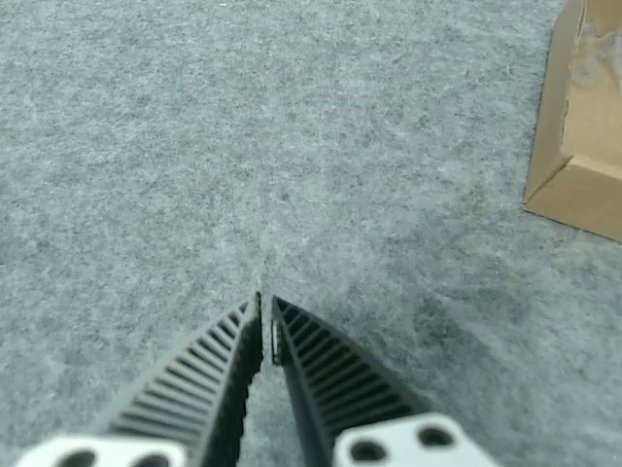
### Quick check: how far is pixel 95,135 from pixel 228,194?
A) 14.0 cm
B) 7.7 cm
B

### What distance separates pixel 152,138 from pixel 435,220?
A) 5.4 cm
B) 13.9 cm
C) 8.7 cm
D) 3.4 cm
B

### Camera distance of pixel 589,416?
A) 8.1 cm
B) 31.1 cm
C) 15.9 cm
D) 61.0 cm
C

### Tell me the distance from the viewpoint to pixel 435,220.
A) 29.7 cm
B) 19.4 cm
B

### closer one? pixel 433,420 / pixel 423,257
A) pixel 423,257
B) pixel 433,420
B

